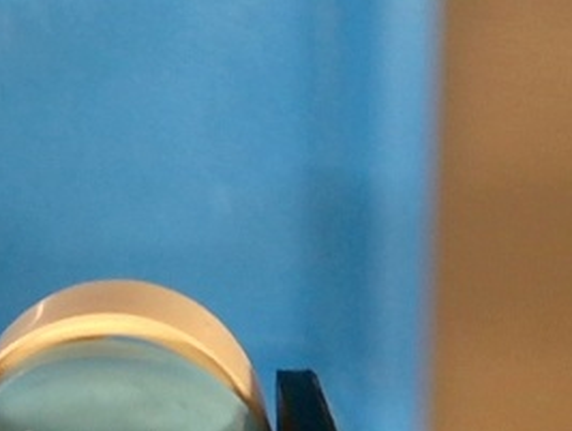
Input: How far is the spot at pixel x=189, y=119 from where the picture was taken in centimeters? Format: JSON
Output: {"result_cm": 25.1}
Input: Estimate the distance that separates the spot at pixel x=455, y=284 and the spot at pixel x=189, y=119. (in centimeters) Format: JSON
Output: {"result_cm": 10.3}
Input: From where this photo was taken, how far away is the spot at pixel x=142, y=232 in centimeters? Format: JSON
Output: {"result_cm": 26.2}
Input: Say how far the spot at pixel x=67, y=249 is from the spot at pixel x=498, y=209. (in centimeters) Format: JSON
Output: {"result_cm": 13.8}
Input: How distant is the spot at pixel x=399, y=234 from the spot at pixel x=491, y=402 in centimeters? Format: JSON
Output: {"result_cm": 9.1}
Input: Let me know the depth of the spot at pixel x=491, y=402. (in centimeters) Format: JSON
Output: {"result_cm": 30.2}
Input: camera to the spot at pixel x=498, y=209 distance pls
(in centimeters) Format: JSON
Output: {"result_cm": 27.8}
Input: What's the range from the camera to the spot at pixel x=455, y=284 in centimeters? Format: JSON
Output: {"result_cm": 28.5}
